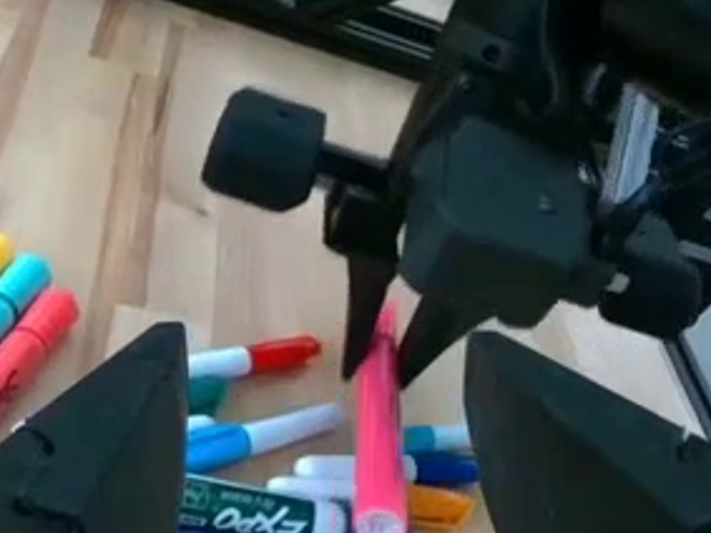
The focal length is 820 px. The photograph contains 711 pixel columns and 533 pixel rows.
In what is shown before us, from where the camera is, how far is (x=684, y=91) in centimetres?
23.4

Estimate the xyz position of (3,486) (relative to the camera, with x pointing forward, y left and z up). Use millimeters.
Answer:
(62, 28, -17)

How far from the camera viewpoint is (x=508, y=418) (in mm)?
95

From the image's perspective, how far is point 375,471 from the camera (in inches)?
11.74

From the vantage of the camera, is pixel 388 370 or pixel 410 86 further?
pixel 410 86

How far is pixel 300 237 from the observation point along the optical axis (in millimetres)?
428

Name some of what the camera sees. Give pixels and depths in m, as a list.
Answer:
- pink marker (380, 441): 0.307 m

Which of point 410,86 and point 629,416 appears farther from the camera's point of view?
point 410,86

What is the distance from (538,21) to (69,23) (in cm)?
32.2

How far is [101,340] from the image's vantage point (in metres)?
0.329

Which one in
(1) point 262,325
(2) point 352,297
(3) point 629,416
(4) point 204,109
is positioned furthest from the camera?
(4) point 204,109

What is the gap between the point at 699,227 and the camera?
0.714 metres

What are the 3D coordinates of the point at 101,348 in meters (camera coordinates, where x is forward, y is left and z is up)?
(0.326, 0.104, -0.033)

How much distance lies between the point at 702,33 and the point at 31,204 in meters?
0.280

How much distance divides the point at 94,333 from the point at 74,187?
88 millimetres

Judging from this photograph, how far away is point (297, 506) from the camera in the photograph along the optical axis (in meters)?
0.297

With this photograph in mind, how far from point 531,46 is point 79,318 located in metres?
0.205

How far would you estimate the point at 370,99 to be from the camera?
558mm
